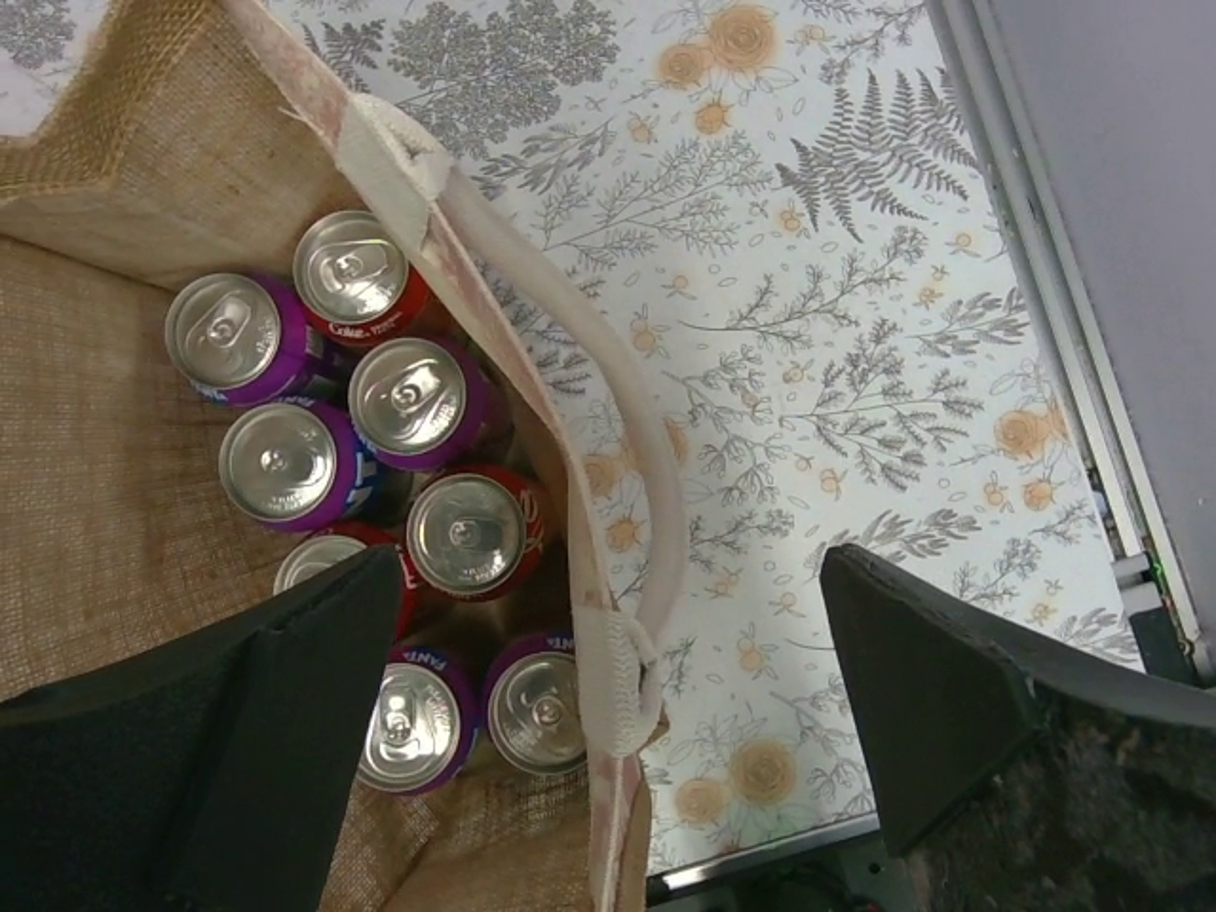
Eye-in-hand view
Question: 4 inches: is the red can near (479,523) wider than that?
Answer: no

Question: Before the grasp: does the purple Fanta can near (424,403) fit within a 2 inches grip aperture?
Answer: no

Question: I'm trying to figure out if the beverage near (242,342) or the canvas bag near (200,141) is closer to the camera. Which? Use a full sentence.
Answer: Between the beverage near (242,342) and the canvas bag near (200,141), the one that comes first in depth is the canvas bag.

Question: From where this photo was taken, how far away is the purple Fanta can near (424,403)? Use a full sentence.
Answer: The estimated depth of the purple Fanta can near (424,403) from the camera is 13.3 inches.

